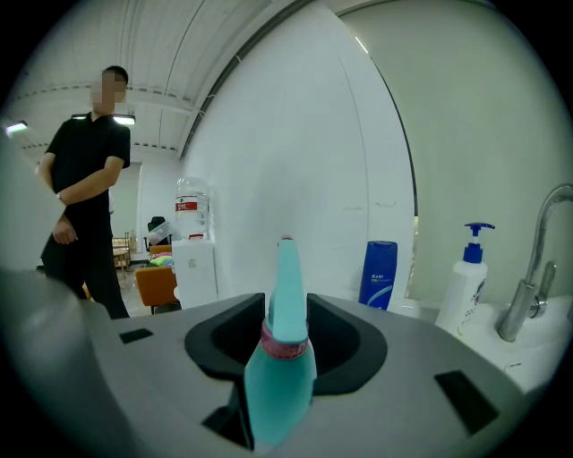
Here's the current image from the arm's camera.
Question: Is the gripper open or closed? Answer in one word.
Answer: Closed

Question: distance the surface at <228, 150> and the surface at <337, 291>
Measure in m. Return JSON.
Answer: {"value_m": 0.932}

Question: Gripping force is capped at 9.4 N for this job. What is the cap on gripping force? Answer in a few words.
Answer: 9.4 N

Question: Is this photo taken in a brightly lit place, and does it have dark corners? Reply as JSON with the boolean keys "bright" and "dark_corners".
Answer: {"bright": true, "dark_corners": true}

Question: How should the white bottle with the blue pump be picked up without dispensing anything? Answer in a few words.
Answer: Grip its body, not the pump

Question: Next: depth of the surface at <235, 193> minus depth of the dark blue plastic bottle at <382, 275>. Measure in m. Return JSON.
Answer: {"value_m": 0.487}

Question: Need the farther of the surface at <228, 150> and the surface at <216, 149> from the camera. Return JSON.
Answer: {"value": "surface at <216, 149>"}

